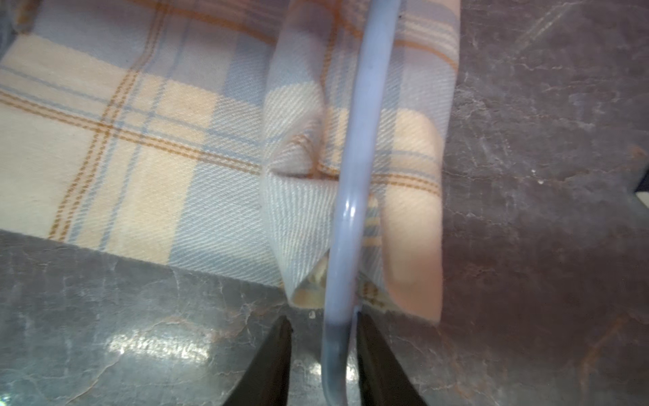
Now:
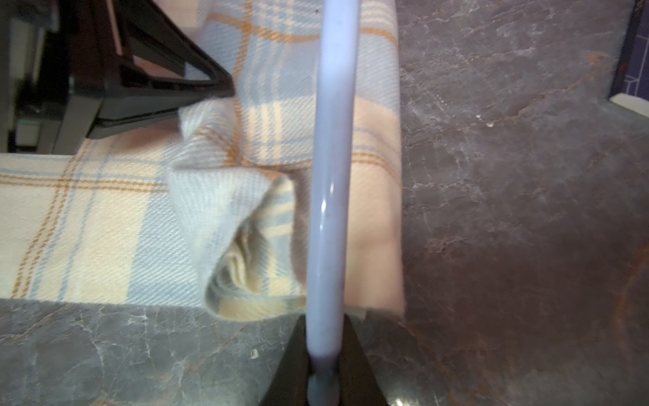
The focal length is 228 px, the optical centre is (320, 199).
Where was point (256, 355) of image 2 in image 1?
[313, 316]
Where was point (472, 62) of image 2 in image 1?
[541, 119]
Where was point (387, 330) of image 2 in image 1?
[421, 325]
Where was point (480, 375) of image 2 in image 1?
[481, 376]
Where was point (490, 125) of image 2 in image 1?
[540, 182]
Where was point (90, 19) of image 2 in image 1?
moved
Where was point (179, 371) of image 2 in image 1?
[247, 311]
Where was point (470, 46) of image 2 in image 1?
[544, 103]
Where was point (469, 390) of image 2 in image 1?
[471, 385]
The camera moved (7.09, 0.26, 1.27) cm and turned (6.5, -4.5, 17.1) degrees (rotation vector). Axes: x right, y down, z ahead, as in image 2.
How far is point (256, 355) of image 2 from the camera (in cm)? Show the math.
In image 1: (313, 316)
Lens distortion: small, but non-square pixels can throw off triangulation
Depth: about 13.5 cm
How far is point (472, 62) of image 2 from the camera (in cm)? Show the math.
In image 1: (541, 119)
Lens distortion: small, but non-square pixels can throw off triangulation
Depth: about 20.6 cm
